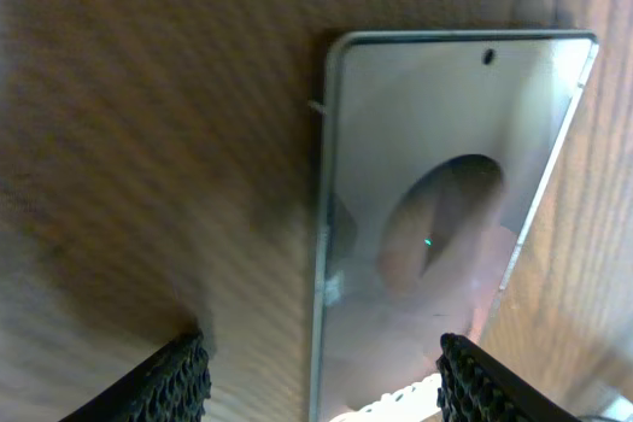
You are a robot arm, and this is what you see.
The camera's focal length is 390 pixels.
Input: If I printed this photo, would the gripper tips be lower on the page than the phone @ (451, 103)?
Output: Yes
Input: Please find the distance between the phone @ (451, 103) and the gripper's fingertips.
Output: Around 66 millimetres
